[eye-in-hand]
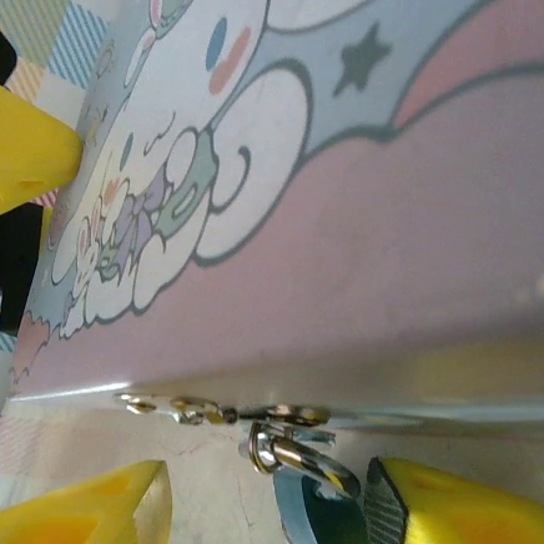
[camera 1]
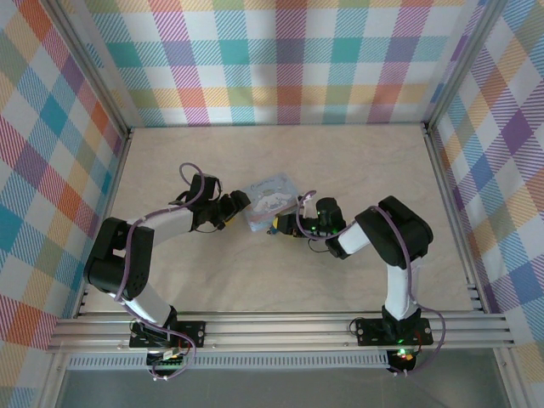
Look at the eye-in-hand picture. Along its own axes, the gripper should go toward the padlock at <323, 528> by 1.1cm right and 1.3cm down.
